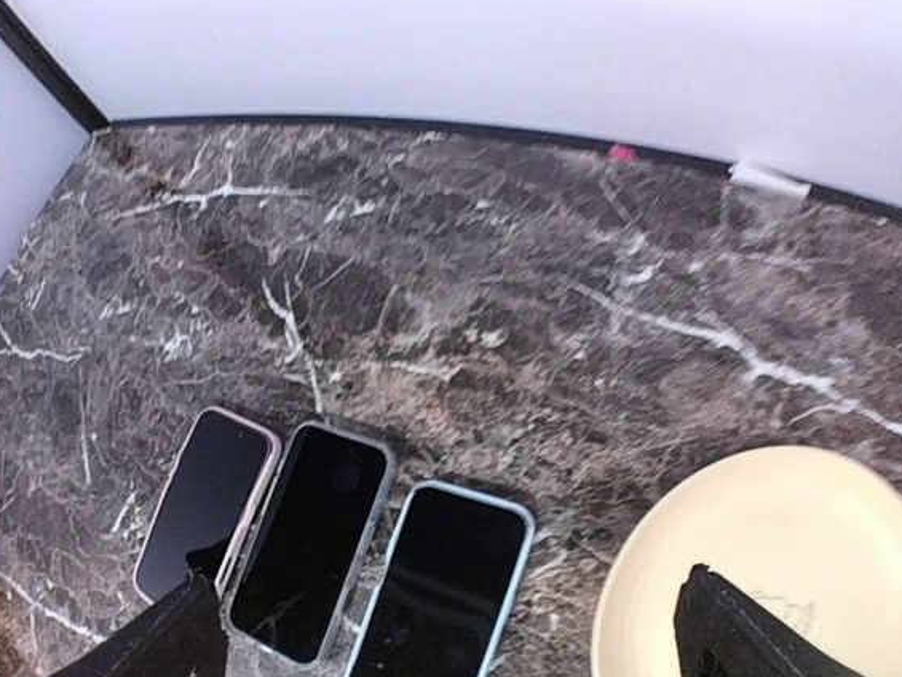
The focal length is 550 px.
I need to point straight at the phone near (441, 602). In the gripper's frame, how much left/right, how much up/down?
left by 0.006 m, down by 0.165 m

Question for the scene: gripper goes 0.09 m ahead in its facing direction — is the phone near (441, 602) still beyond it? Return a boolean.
true

